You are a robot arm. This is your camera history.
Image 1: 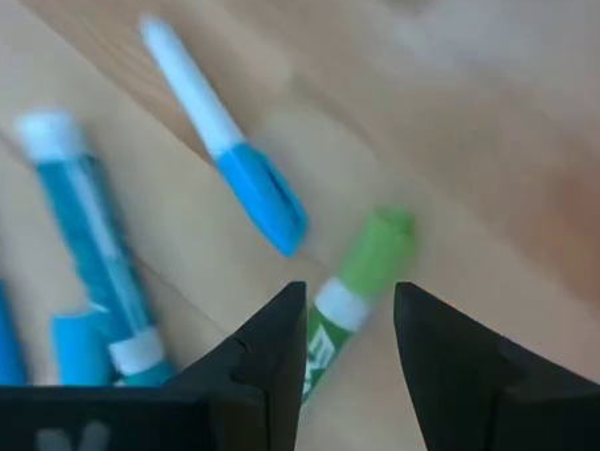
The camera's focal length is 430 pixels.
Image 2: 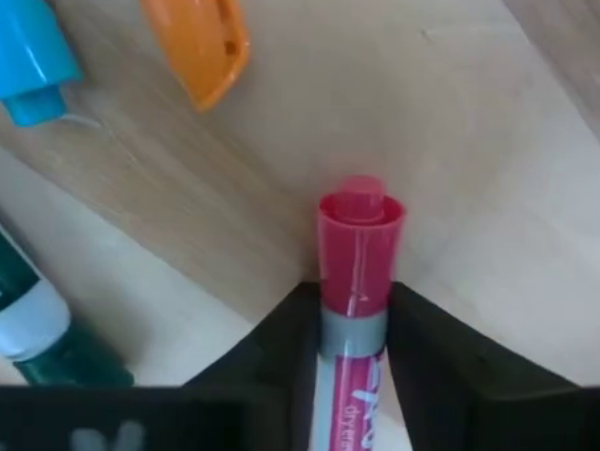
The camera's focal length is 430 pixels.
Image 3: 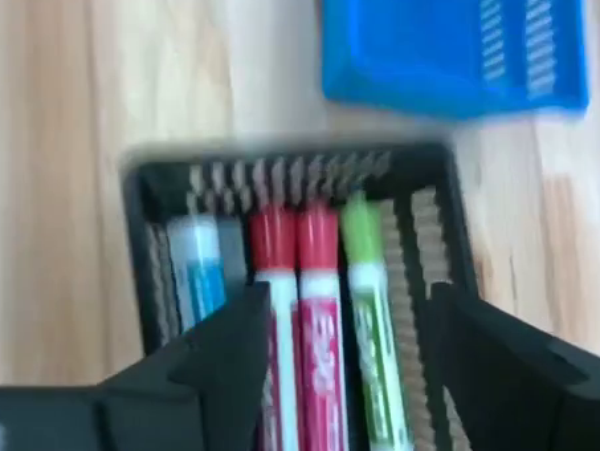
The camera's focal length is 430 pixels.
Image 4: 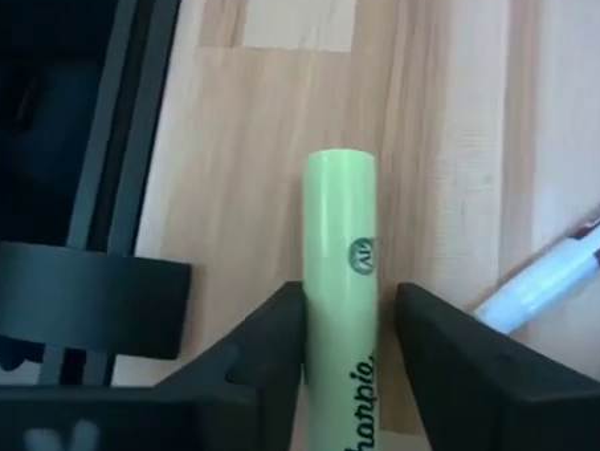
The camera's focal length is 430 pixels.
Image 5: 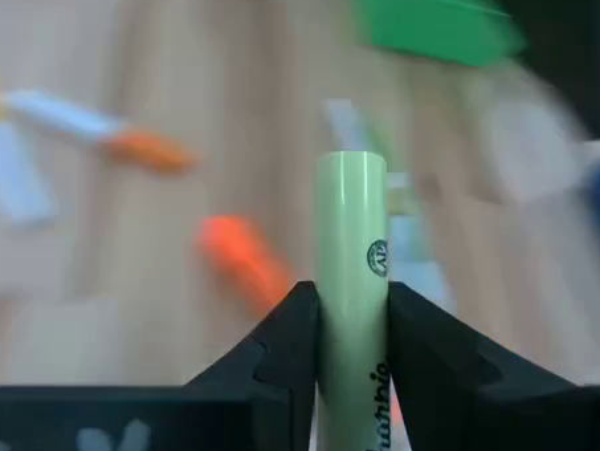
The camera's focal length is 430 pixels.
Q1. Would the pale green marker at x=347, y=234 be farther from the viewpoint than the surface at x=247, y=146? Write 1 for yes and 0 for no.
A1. 0

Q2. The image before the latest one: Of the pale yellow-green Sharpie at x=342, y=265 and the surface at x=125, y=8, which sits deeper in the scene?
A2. The surface at x=125, y=8

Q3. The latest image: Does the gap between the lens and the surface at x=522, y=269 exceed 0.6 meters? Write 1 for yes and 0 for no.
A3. 0

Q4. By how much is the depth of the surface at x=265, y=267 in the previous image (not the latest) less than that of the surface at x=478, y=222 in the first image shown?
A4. 0.026 meters

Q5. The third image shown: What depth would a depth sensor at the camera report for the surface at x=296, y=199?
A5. 0.162 meters

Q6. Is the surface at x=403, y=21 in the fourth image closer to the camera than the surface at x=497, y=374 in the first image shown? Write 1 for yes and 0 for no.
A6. 0

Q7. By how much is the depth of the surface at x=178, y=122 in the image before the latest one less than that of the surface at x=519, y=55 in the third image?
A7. 0.102 meters

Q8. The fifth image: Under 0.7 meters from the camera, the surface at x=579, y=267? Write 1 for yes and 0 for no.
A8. 1

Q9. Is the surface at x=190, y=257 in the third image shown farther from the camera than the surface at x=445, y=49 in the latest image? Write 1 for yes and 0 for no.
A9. 0

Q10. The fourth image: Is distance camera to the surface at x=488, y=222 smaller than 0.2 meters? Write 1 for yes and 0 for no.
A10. 1

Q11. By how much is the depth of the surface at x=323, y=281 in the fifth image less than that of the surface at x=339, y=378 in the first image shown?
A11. 0.050 meters

